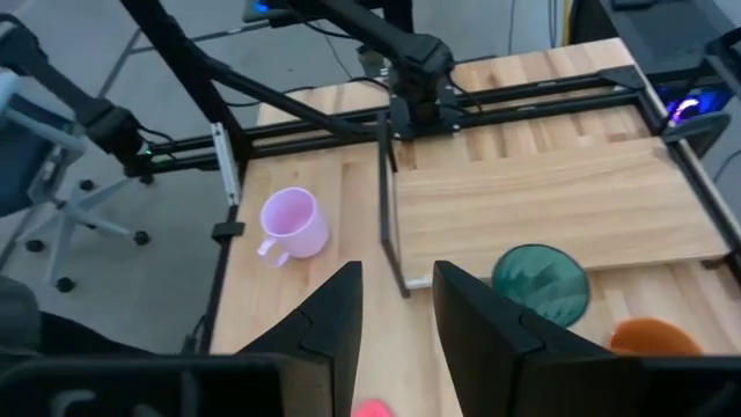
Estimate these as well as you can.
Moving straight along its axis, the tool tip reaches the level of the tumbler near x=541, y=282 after 27.9cm.
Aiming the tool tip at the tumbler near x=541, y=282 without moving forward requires 18.8cm to the right and 17.1cm down.
